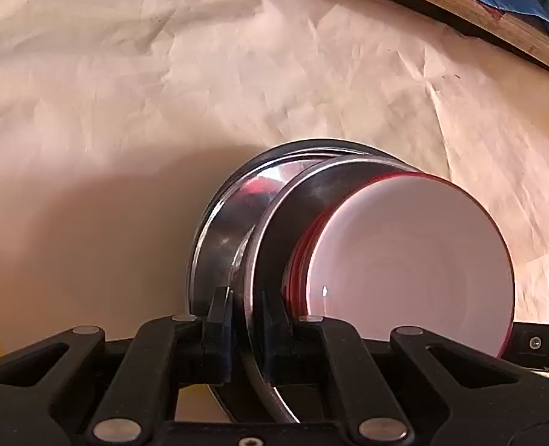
In this image, is the steel bowl at <276, 222> over 0.23 m away from the camera? Format: JSON
Answer: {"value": false}
Say how far the steel bowl at <276, 222> is from the point at <376, 5>. (Unit: m) A rough figure will do. Format: JSON
Answer: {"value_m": 0.28}
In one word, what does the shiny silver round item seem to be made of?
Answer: Metal
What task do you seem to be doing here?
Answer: You seem to be stacking or unstacking bowls.
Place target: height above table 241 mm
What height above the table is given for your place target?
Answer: The place target is 241 mm above the table.
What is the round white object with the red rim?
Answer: It looks like a bowl.
